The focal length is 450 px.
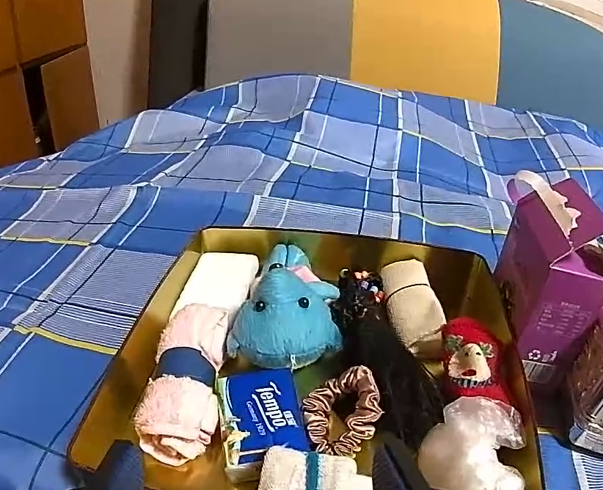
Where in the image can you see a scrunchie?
[342,409]

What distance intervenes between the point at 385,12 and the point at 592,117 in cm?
61.7

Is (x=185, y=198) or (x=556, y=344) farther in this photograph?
(x=185, y=198)

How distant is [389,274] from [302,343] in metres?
0.14

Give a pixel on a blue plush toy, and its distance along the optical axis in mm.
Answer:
[285,321], 307 mm

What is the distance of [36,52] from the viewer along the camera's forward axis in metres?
1.07

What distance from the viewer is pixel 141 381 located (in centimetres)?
30.6

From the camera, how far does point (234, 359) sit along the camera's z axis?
0.34m

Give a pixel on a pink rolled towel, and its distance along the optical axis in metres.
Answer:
(183,391), 0.270 metres

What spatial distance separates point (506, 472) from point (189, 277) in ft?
1.03

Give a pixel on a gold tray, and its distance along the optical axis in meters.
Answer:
(472, 276), 0.413 meters

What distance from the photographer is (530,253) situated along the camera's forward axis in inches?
12.20

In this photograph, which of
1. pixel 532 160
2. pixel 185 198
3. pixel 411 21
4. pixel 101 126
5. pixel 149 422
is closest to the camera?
pixel 149 422

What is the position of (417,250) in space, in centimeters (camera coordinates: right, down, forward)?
(10.9, 0.3, 41.9)

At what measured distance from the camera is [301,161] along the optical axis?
71.8 cm

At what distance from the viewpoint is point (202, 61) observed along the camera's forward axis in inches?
47.26

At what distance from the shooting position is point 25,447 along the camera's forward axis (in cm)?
25.8

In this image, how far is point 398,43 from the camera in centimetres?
104.0

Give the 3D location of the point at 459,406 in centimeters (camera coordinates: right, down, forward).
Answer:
(9.8, 9.3, 25.0)

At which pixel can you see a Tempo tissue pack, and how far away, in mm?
[267, 413], 269 mm

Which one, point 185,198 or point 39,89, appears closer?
point 185,198

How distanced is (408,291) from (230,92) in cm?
72.2

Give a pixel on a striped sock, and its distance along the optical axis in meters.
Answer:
[311, 486], 0.208 meters
